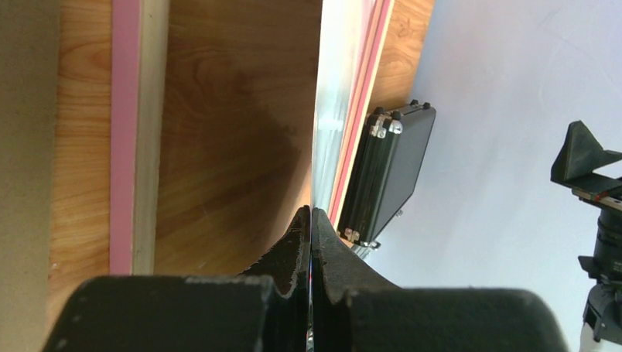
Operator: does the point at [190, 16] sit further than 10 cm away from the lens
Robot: yep
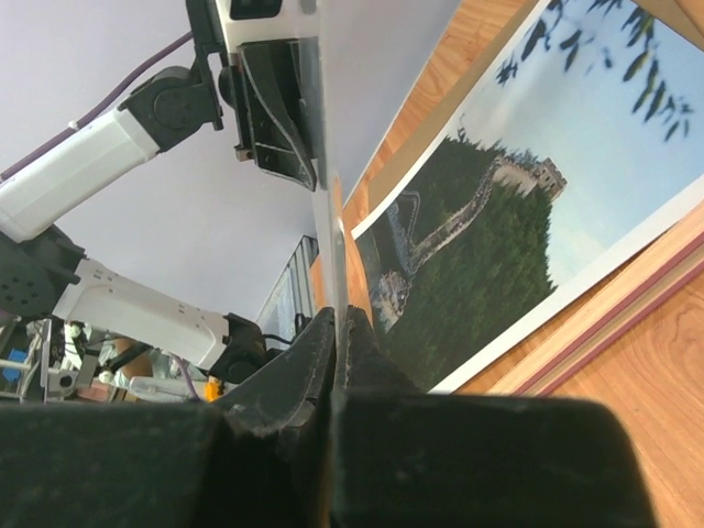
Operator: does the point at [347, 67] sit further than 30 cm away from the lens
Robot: yep
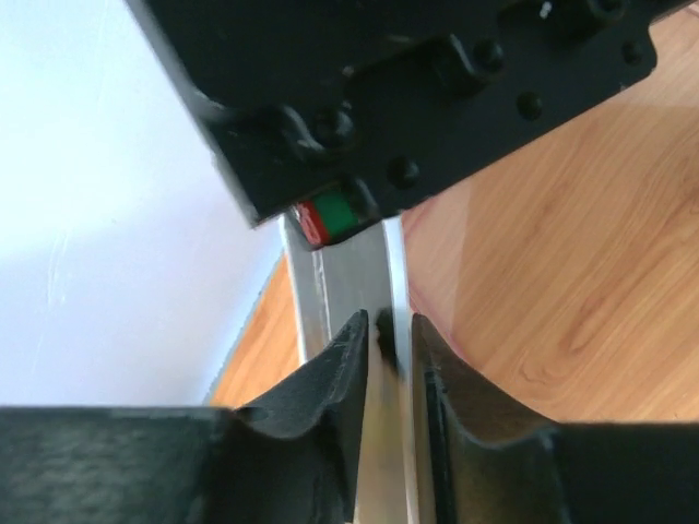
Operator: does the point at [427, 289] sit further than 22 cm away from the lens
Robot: yep
